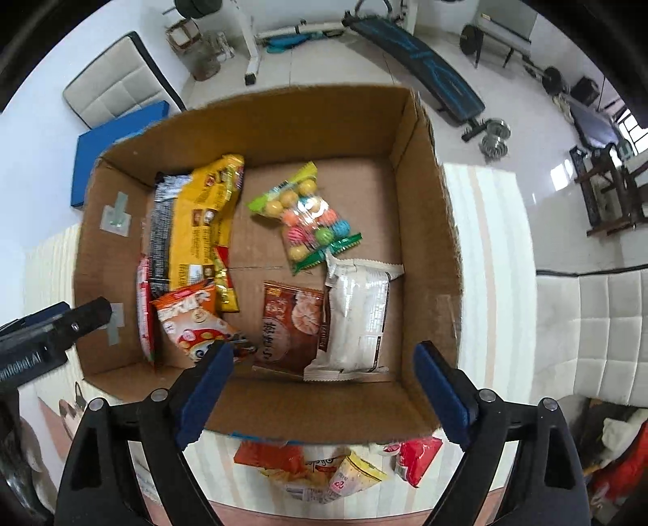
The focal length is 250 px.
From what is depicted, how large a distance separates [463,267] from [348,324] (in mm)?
141

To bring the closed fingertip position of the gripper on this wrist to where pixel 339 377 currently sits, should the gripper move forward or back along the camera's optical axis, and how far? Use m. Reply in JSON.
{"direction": "forward", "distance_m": 0.074}

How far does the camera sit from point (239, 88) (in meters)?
1.12

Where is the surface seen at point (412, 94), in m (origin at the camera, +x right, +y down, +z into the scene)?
(0.067, -0.134, 0.141)

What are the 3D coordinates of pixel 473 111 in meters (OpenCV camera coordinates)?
(0.770, -0.826, 0.896)

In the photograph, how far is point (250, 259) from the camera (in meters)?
0.25

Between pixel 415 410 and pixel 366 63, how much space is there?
1.64 metres

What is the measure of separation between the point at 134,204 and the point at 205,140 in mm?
139

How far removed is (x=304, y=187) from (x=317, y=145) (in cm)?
4.5

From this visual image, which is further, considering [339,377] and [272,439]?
[339,377]

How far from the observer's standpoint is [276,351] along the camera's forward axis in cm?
21.9

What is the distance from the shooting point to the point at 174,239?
0.21 metres

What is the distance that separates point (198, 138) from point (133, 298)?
20.2 centimetres

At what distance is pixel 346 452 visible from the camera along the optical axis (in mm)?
218

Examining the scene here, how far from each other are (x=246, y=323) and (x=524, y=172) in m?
1.48

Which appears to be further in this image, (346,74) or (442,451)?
(346,74)

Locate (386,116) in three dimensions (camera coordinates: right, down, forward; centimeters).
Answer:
(5.3, -13.0, 17.2)

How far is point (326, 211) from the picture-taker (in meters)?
0.21

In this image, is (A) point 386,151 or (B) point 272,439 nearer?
(B) point 272,439

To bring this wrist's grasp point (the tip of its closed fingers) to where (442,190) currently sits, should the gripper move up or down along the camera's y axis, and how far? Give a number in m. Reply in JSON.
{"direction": "up", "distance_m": 0.086}

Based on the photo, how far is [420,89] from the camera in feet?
3.35

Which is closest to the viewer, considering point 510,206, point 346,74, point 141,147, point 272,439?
point 272,439

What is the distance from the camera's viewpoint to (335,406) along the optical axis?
0.17m

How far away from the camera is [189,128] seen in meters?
0.17

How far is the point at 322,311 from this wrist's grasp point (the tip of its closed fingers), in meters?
0.09

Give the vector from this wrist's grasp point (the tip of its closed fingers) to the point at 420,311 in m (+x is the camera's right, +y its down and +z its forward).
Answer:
(0.073, -0.008, 0.050)

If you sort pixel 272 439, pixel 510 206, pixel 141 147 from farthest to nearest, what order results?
pixel 510 206, pixel 141 147, pixel 272 439
